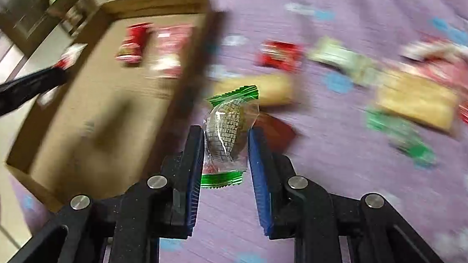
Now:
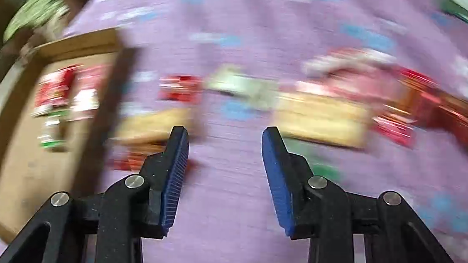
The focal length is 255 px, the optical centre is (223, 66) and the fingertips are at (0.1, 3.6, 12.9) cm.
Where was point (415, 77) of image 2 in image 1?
out of view
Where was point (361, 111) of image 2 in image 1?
[452, 96]
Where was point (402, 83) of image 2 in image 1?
out of view
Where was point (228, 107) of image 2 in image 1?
[329, 79]
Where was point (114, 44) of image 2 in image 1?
[197, 5]
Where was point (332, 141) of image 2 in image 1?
[424, 121]
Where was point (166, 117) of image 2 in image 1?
[262, 83]
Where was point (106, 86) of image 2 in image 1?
[189, 46]
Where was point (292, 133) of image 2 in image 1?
[392, 110]
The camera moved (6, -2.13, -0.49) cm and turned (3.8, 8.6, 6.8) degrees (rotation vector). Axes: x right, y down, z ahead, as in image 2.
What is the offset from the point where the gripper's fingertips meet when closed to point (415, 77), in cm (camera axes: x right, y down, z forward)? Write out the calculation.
In image 1: out of view, so can't triangulate
Depth ≈ 18.0 cm
Right of the camera ≈ 17.0 cm
Down from the camera ≈ 1.0 cm
From the fingertips = (right, down, depth) - fingertips = (17.0, 1.0, 18.0) - (0.1, 3.6, 12.9) = (16.9, -2.6, 5.1) cm
Between the fingers? no
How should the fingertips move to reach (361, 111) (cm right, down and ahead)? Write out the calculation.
In image 1: (452, 96)
Lens distortion: too large to triangulate
Depth ≈ 17.8 cm
Right of the camera ≈ 10.8 cm
Down from the camera ≈ 3.5 cm
From the fingertips = (right, down, depth) - fingertips = (10.8, 3.5, 17.8) - (0.1, 3.6, 12.9) = (10.7, -0.1, 4.9) cm
Between the fingers? no
